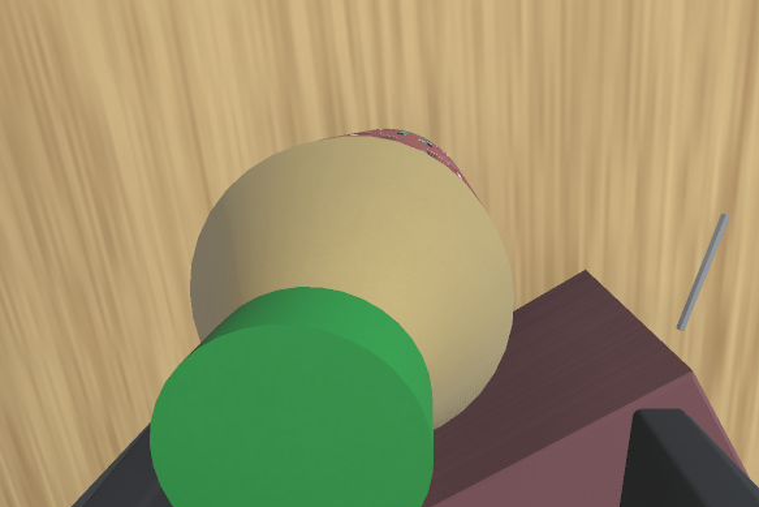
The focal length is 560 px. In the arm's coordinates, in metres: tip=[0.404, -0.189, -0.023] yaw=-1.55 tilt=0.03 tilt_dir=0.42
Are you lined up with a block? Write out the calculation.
Block: pixel (539, 476)
Where the gripper would land: (421, 434)
Offset right in the image ~ 0.028 m
Offset up in the image ~ -0.030 m
Image right, in the arm's axes = (cos(yaw), sin(yaw)) = (cos(-1.55), sin(-1.55)) = (0.021, -1.000)
Image up, in the arm's axes = (-sin(yaw), cos(yaw)) = (1.000, 0.021)
Move = offset right * image right + offset up * image up = 0.028 * (0.021, -1.000) + (-0.030) * (1.000, 0.021) = (-0.029, -0.029) m
Target = tip + move = (0.404, -0.189) + (-0.029, -0.029) = (0.375, -0.218) m
Length of the move = sqrt((-0.029)**2 + (-0.029)**2) = 0.041 m
Lined up (within 0.02 m)? 0.041 >= 0.02, so no
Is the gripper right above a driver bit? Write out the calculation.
Driver bit: pixel (703, 271)
Where the gripper would land: (421, 434)
Offset right in the image ~ 0.108 m
Offset up in the image ~ -0.001 m
Image right, in the arm's axes = (cos(yaw), sin(yaw)) = (cos(-1.55), sin(-1.55)) = (0.021, -1.000)
Image up, in the arm's axes = (-sin(yaw), cos(yaw)) = (1.000, 0.021)
Move = offset right * image right + offset up * image up = 0.108 * (0.021, -1.000) + (-0.001) * (1.000, 0.021) = (0.001, -0.108) m
Target = tip + move = (0.404, -0.189) + (0.001, -0.108) = (0.405, -0.297) m
Length of the move = sqrt(0.001**2 + (-0.108)**2) = 0.108 m
Lined up (within 0.02 m)? 0.108 >= 0.02, so no
